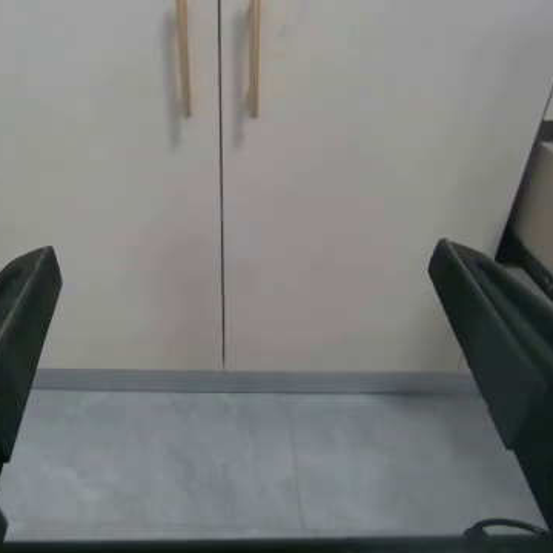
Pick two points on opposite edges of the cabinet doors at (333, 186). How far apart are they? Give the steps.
True size ≈ 40.9 cm
Edges: (223, 186), (518, 186)
Size in pixels = 518 − 223 = 295 px
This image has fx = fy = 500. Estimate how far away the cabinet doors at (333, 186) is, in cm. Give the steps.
Depth = focal length × true size ÷ size in pixels = 500 × 40.9 ÷ 295 = 69.3 cm
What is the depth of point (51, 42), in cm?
59.0
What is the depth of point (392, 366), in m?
0.905
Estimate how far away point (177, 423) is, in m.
0.965
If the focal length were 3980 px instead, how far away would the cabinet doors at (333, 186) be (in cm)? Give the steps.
Depth = focal length × true size ÷ size in pixels = 3980 × 40.9 ÷ 295 = 551.8 cm
